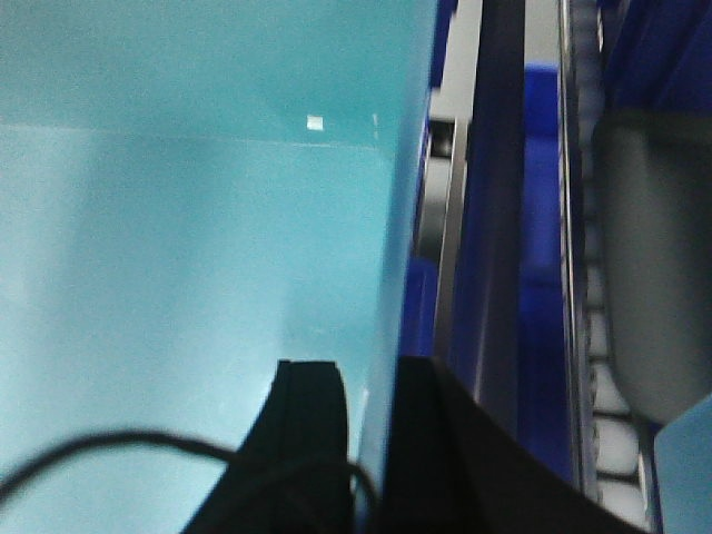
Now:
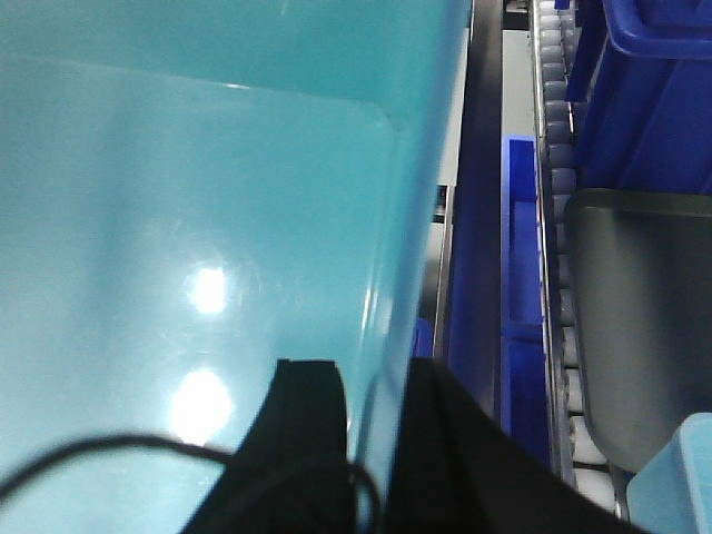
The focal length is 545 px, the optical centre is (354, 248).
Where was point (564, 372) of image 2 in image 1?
[586, 314]
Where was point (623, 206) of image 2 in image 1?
[659, 130]
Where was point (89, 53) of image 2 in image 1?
out of view
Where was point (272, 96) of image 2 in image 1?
out of view
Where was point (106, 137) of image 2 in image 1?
out of view
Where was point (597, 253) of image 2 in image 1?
[628, 182]
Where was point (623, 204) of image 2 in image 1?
[659, 128]
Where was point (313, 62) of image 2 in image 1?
out of view
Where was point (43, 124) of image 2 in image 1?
out of view
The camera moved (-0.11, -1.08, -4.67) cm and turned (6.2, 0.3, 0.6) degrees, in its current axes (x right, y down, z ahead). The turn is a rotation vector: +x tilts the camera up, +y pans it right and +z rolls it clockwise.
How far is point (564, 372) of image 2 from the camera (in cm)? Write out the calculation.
Match in image 1: (586, 314)
Lens distortion: small
Corrected for the turn = (586, 314) rotated by (-6.2, -0.3, -0.6) degrees = (588, 372)
Parallax in x = 588 - 564 = 24 px
Pixels from centre = 588 - 354 = 234 px
Depth = (focal length × move right - pixels from centre × move ahead) / parallax = (545 × (-0.11) - 234 × (-4.67)) / 24 = (-59.95 - (-1092.78)) / 24 = 1032.83 / 24 = 43.0 cm
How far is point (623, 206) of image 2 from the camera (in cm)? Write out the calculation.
Match in image 1: (659, 130)
Lens distortion: small
Corrected for the turn = (659, 130) rotated by (-6.2, -0.3, -0.6) degrees = (649, 188)
Parallax in x = 649 - 623 = 26 px
Pixels from centre = 649 - 354 = 295 px
Depth = (focal length × move right - pixels from centre × move ahead) / parallax = (545 × (-0.11) - 295 × (-4.67)) / 26 = (-59.95 - (-1377.65)) / 26 = 1317.7 / 26 = 50.7 cm
